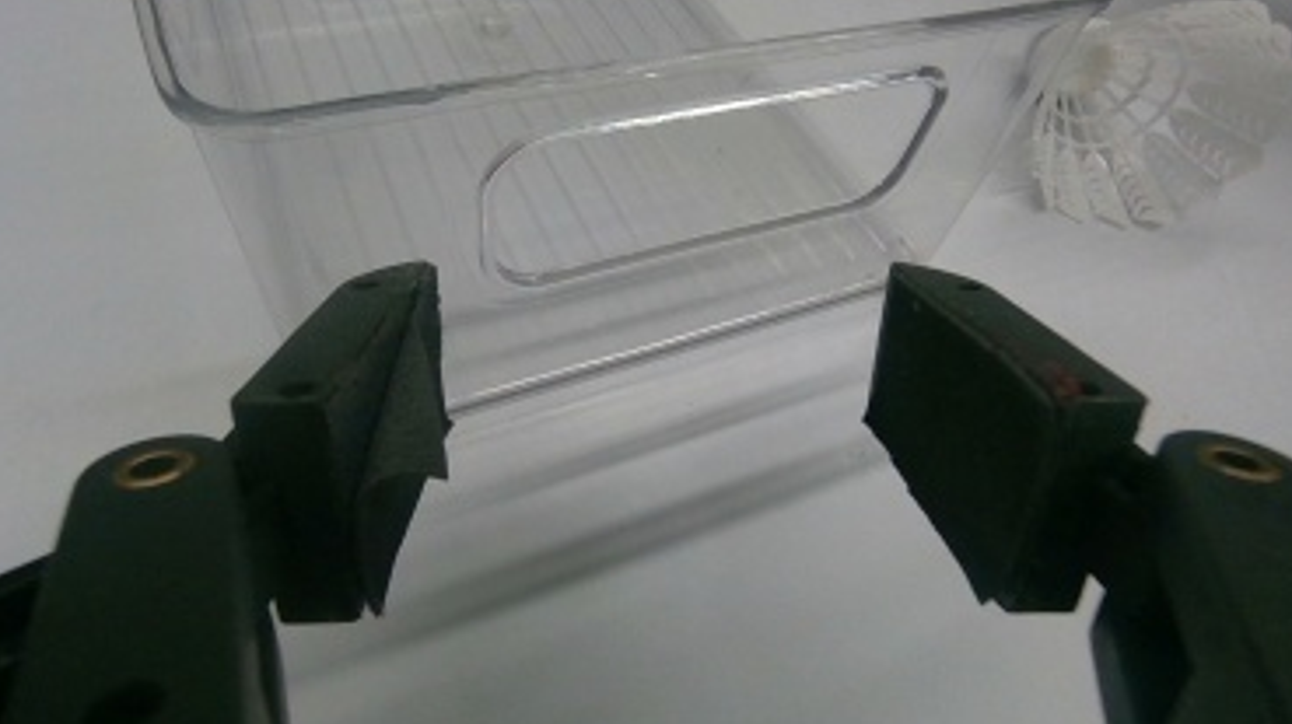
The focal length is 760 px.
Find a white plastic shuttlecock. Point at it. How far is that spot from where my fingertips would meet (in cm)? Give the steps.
Where the fingertips would meet: at (657, 335), depth ≈ 10.8 cm
White plastic shuttlecock: at (1167, 103), depth ≈ 22.6 cm
Ahead = object depth − fingertip depth = 22.6 − 10.8 = 11.8 cm
Right of the fingertips ≈ 15.9 cm
Down from the fingertips ≈ -7.5 cm
Straight-line distance = √(ahead² + right² + down²) = √(11.8² + 15.9² + (-7.5)²) = 21.2 cm
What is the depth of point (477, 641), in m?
0.136
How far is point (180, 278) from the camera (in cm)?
17.2
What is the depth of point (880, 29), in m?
0.119
